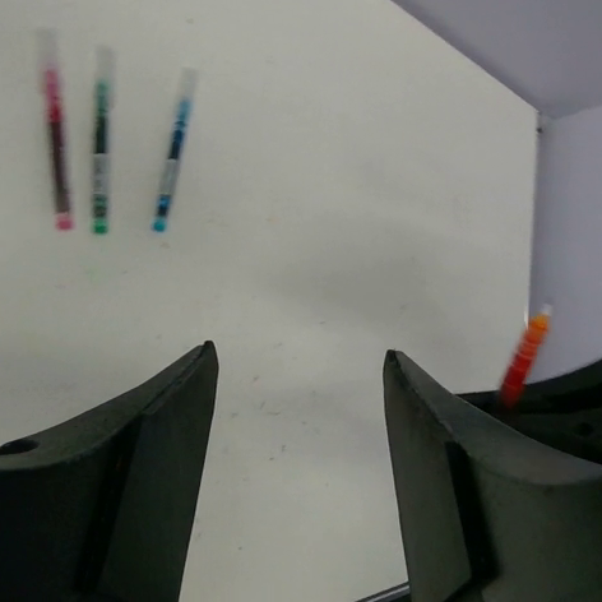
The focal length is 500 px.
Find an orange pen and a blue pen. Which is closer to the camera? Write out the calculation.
Orange pen: pixel (536, 330), depth ~ 21.7 cm
Blue pen: pixel (190, 75), depth ~ 42.6 cm
Compare the depths: 21.7 < 42.6
Closer to the camera: orange pen
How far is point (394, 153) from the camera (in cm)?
59.3
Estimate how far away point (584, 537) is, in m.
0.04
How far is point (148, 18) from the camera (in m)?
0.40
